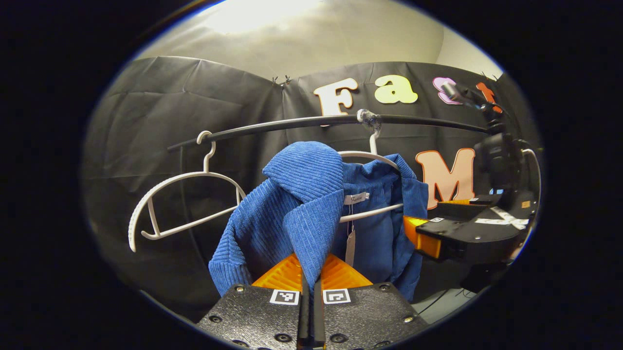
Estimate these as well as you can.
Could you estimate how far the spot at pixel column 295, row 236 is from the camera? Use a full sentence. Answer: In camera coordinates, the spot at pixel column 295, row 236 has a depth of 0.111 m.
blue jacket visible? Write 1 for yes and 0 for no. Answer: 1
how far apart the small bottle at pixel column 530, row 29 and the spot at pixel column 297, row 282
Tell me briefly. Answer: I can't find the small bottle in this picture.
For my depth test, please say which of the spot at pixel column 265, row 251 and the black rail at pixel column 292, row 122 is the farther object. Use a full sentence. Answer: Seen from the camera, of the spot at pixel column 265, row 251 and the black rail at pixel column 292, row 122 the further one is the black rail at pixel column 292, row 122.
